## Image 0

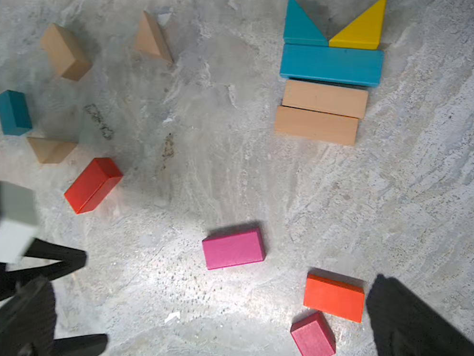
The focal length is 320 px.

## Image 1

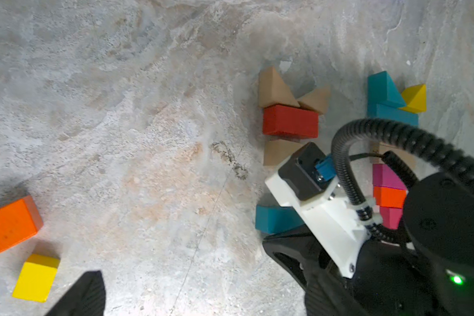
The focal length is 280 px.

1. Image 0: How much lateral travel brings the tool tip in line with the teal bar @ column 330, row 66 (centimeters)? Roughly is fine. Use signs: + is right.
11
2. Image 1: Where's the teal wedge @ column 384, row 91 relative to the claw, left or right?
right
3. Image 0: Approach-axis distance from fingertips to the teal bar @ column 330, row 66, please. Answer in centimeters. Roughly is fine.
24
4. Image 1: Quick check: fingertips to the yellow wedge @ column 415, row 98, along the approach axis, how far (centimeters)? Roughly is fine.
31
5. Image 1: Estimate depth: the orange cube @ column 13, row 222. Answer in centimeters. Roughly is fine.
21
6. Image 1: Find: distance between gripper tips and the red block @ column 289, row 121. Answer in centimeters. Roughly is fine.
25
